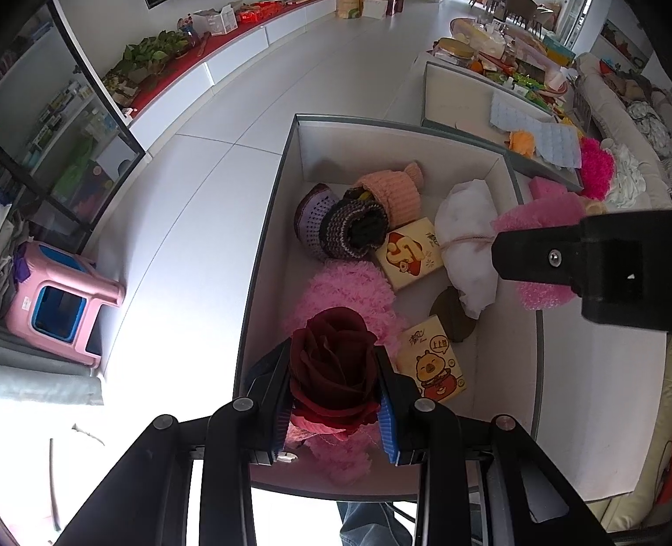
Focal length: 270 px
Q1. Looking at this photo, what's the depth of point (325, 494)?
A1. Roughly 117 millimeters

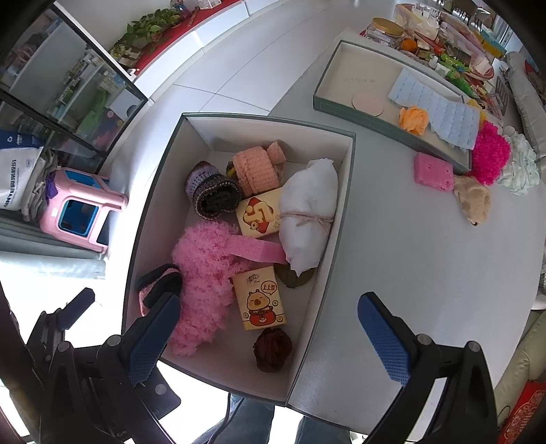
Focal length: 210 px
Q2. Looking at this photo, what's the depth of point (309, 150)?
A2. Roughly 271 millimeters

